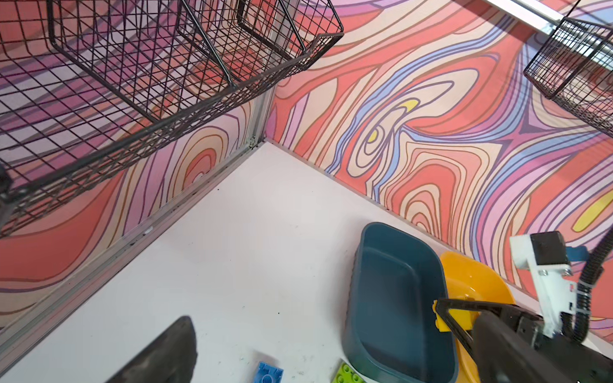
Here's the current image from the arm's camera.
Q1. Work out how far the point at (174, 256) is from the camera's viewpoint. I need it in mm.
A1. About 435mm from the camera.

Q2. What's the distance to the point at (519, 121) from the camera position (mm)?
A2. Somewhere near 508mm.

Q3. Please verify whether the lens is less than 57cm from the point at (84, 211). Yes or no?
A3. yes

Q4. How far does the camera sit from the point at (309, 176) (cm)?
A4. Its depth is about 66.7cm.

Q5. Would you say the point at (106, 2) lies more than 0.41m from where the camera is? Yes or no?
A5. no

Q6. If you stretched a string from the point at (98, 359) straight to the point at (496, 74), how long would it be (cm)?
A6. Around 71.7cm.

